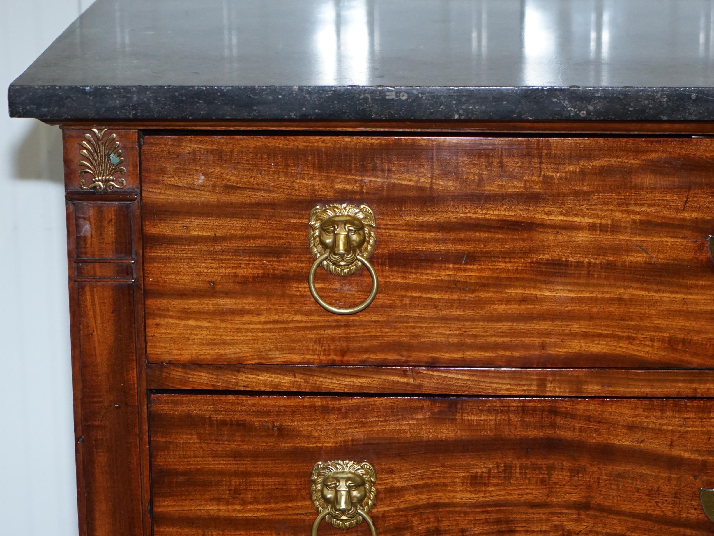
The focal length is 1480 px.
> the lion head mask at [342, 235] how wide
Tell me briefly.
That'd be about 0.06 m.
> the brass palmette mount at [101, 162] how wide
Tell me briefly.
That'd be about 0.04 m.
> What's the distance from my viewpoint to the brass ring pull at [343, 502]? Tell me briefly.
The camera is 1.32 m from the brass ring pull at [343, 502].
